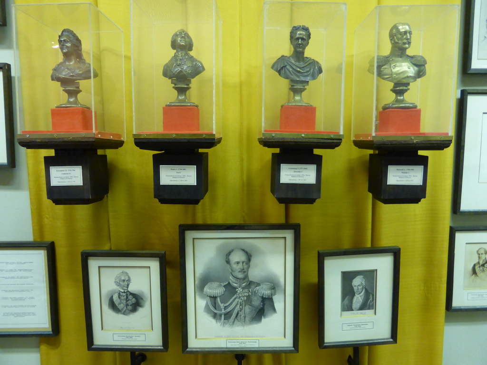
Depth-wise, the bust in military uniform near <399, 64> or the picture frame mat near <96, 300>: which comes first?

The bust in military uniform is closest.

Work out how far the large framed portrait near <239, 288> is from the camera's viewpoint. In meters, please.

It's roughly 1.48 meters from the lens.

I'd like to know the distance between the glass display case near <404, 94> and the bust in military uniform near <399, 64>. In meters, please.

My estimate is 0.11 meters.

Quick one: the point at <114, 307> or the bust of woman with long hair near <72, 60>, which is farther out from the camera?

The point at <114, 307> is deeper.

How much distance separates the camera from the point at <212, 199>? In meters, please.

1.56 meters.

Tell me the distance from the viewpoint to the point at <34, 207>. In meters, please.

It's roughly 1.56 meters from the lens.

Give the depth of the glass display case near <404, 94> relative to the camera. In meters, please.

Roughly 1.36 meters from the viewpoint.

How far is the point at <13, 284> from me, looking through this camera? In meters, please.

Close to 1.61 meters.

